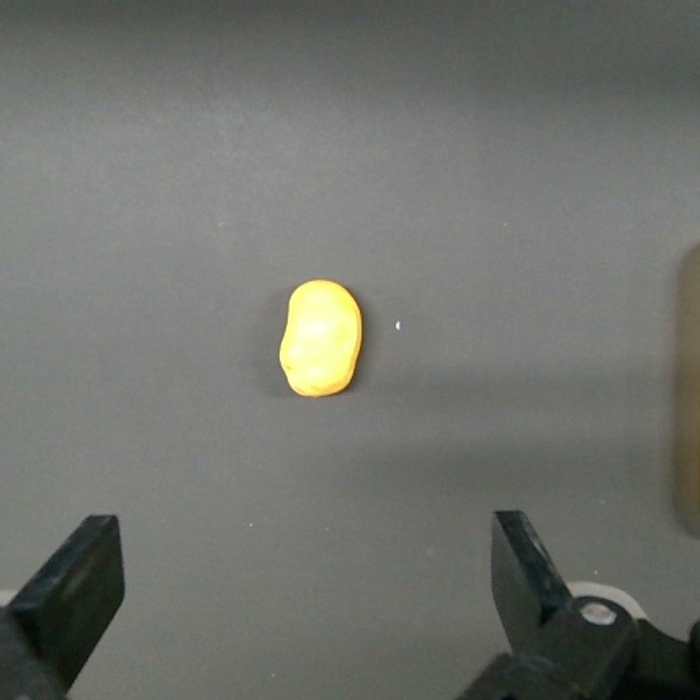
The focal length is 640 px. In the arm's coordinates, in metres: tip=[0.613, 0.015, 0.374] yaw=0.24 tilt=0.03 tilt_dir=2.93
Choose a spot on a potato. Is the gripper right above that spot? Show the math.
Potato: at (319, 339)
Where the gripper would land: (347, 362)
Error right in the image ~ -0.021 m
Error up in the image ~ 0.020 m
Image right, in the arm's axes = (cos(yaw), sin(yaw)) = (cos(0.24), sin(0.24)) = (0.971, 0.238)
Image up, in the arm's axes = (-sin(yaw), cos(yaw)) = (-0.238, 0.971)
Move = error right * image right + error up * image up = -0.021 * (0.971, 0.238) + 0.020 * (-0.238, 0.971) = (-0.025, 0.014) m
New position = tip + move = (0.613, 0.015) + (-0.025, 0.014) = (0.588, 0.029) m
Distance to move = sqrt((-0.025)**2 + 0.014**2) = 0.029 m
Lined up (within 0.02 m)? 0.029 >= 0.02, so no
